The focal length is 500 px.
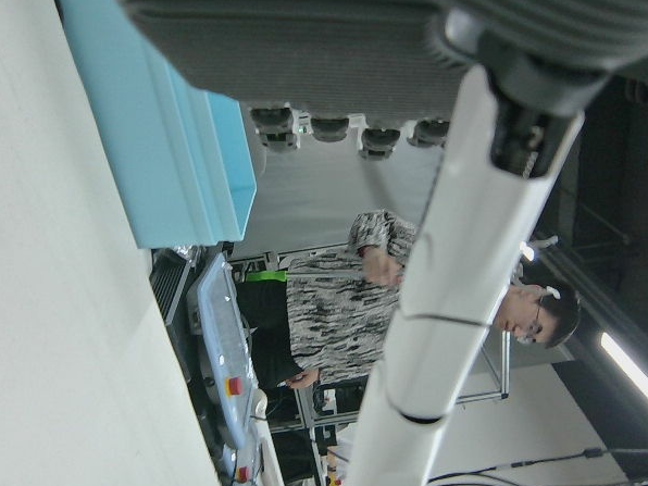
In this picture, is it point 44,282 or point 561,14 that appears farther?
point 44,282

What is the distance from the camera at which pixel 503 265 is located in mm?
105

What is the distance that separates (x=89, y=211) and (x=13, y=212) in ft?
0.381

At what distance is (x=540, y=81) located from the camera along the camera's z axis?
7.6 centimetres

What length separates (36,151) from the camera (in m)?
0.410

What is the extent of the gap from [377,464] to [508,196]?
0.340ft

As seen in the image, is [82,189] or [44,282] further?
[82,189]

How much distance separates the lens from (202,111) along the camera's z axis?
0.539 meters

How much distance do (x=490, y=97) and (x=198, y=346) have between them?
765 mm

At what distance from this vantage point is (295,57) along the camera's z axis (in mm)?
89

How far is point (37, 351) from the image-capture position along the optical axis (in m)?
0.373

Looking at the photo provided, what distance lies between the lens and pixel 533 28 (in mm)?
66

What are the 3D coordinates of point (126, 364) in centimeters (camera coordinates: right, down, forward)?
(-20.1, 12.4, 51.6)

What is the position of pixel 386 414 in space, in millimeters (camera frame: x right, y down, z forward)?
(17, 48, 139)

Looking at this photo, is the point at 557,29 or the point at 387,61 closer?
the point at 557,29

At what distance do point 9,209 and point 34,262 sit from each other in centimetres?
4.5

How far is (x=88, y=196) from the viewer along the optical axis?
1.600 ft
